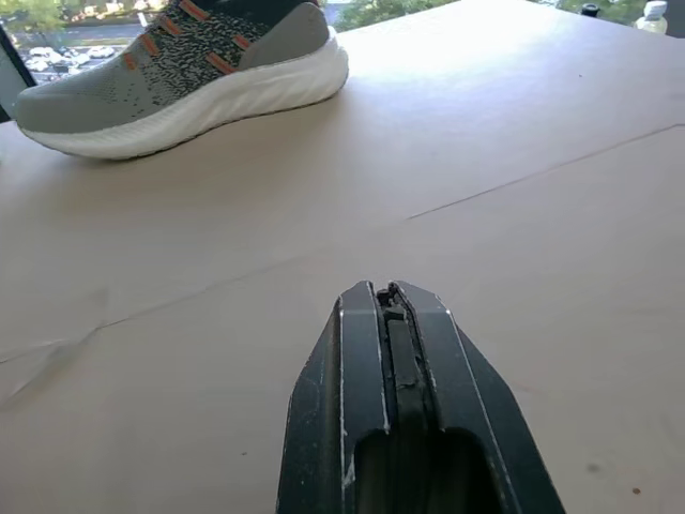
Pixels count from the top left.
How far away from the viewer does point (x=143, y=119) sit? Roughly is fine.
about 30 centimetres
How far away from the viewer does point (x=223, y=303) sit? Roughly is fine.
about 18 centimetres
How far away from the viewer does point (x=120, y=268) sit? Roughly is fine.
about 21 centimetres
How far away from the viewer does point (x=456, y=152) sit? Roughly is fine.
about 25 centimetres
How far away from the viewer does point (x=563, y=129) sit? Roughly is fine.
about 25 centimetres
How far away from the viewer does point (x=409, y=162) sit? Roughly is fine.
about 25 centimetres
